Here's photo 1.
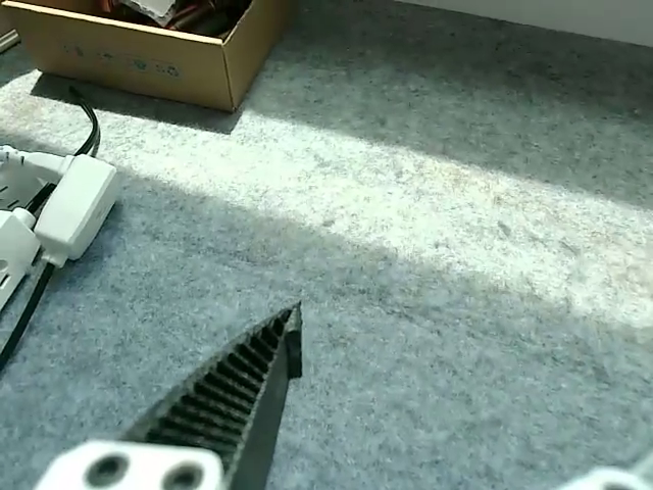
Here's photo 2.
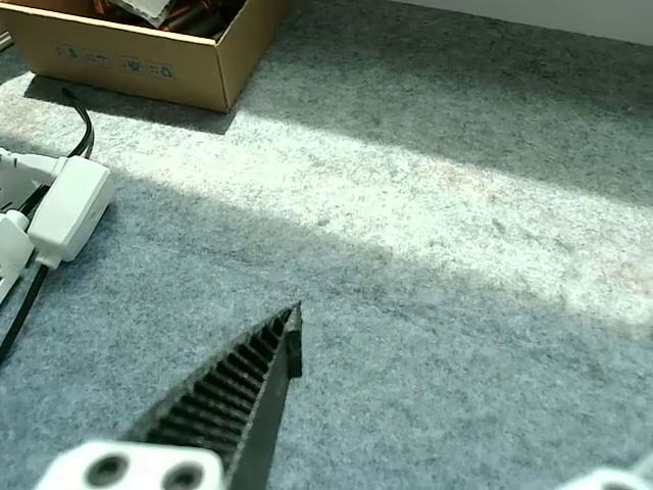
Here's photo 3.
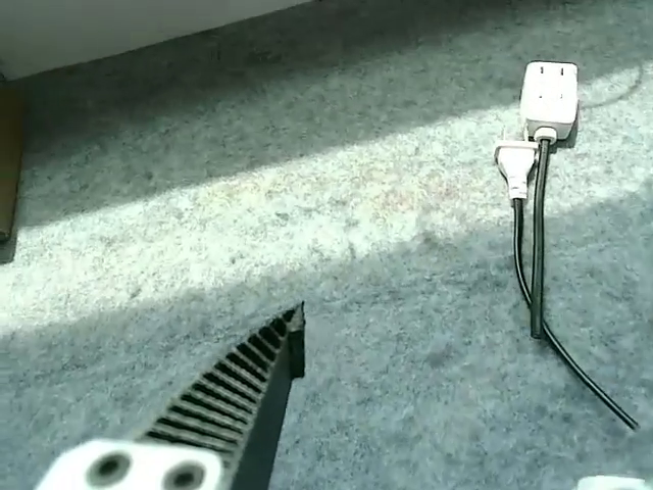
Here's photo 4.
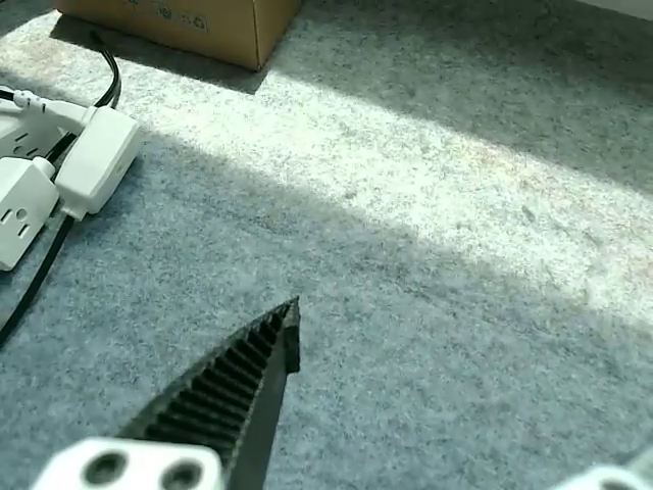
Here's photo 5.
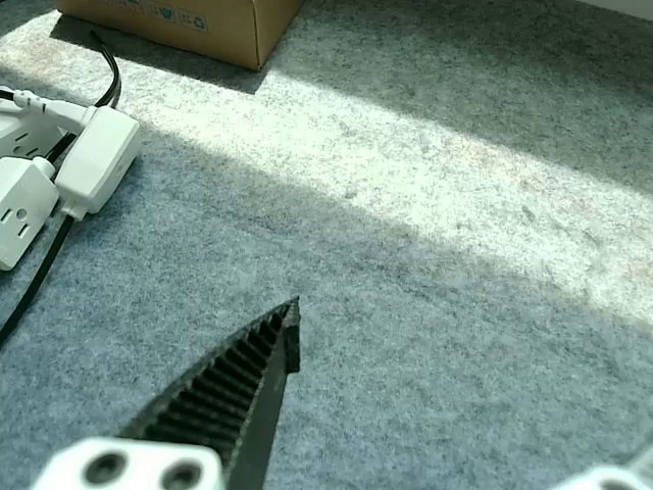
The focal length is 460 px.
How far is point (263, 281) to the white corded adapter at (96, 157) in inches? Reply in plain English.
About 3.8 inches.
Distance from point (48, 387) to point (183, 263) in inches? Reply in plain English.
That's roughly 3.0 inches.
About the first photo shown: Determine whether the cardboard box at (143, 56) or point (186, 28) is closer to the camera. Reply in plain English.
It looks like the cardboard box at (143, 56) is nearer.
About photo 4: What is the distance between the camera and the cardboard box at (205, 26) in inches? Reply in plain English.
Somewhere near 11.0 inches.
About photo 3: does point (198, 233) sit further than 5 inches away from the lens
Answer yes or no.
Yes
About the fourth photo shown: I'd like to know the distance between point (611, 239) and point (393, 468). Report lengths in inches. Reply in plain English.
approx 6.6 inches
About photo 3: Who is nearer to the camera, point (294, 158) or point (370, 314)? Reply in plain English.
Point (370, 314) is the nearer one.
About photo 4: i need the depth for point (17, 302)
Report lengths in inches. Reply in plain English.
8.3 inches, roughly.
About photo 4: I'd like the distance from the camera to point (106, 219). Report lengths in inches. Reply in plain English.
Approximately 9.2 inches.
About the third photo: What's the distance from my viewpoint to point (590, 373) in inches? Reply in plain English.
The depth is 8.3 inches.
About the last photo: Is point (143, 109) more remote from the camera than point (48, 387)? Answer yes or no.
Yes
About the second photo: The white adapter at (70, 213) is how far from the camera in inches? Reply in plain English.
Close to 8.7 inches.
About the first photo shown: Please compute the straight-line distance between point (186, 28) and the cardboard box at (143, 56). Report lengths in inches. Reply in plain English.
I get 2.7 inches.
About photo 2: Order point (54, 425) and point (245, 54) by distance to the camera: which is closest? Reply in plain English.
Looks like point (54, 425).
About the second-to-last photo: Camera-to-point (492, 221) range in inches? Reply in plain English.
Point (492, 221) sits about 9.7 inches away.
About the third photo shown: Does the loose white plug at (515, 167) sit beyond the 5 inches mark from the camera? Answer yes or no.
Yes
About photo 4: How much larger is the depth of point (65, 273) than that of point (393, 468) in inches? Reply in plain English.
I'd say 1.3 inches.
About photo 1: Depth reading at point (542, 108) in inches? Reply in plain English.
Looks like 12.5 inches.
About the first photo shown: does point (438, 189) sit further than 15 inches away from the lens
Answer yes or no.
No
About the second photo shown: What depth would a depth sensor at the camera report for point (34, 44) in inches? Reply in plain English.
It's roughly 11.8 inches from the lens.
